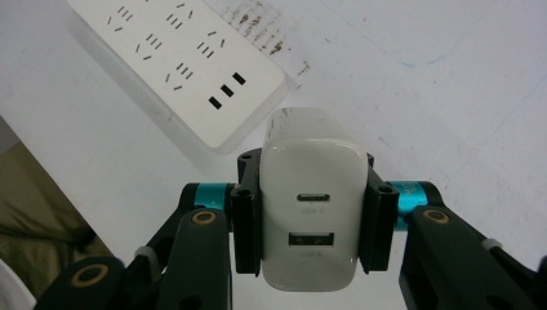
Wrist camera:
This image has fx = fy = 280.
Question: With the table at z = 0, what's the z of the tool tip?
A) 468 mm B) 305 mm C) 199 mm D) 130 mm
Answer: D) 130 mm

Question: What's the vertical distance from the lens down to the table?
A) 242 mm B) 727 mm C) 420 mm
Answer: A) 242 mm

